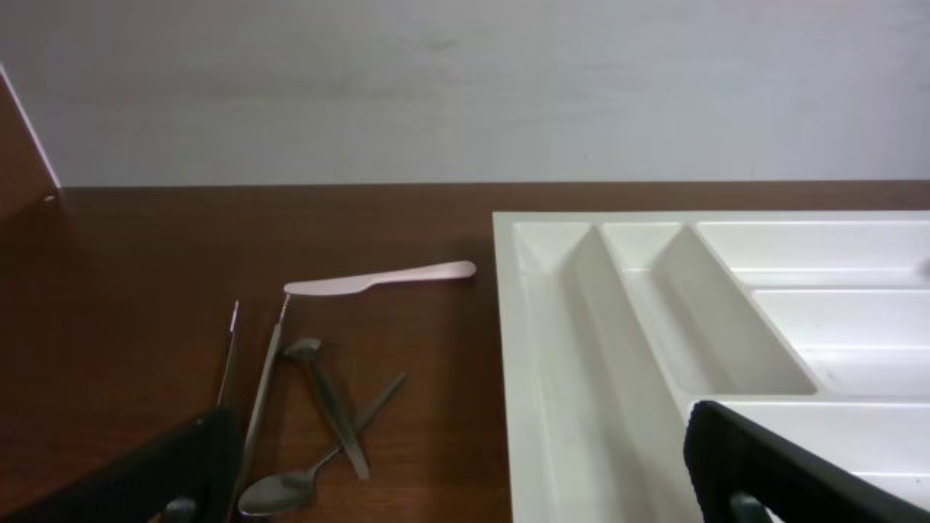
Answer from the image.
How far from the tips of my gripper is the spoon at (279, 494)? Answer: around 216 millimetres
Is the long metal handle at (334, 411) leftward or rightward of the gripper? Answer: left
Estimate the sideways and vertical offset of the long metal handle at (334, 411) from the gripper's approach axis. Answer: 86 millimetres left, 150 millimetres down
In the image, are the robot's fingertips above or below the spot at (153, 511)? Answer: above
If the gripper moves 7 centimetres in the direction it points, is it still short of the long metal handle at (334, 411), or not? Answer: yep
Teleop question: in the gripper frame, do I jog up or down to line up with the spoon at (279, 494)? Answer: down
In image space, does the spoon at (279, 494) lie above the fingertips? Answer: nope
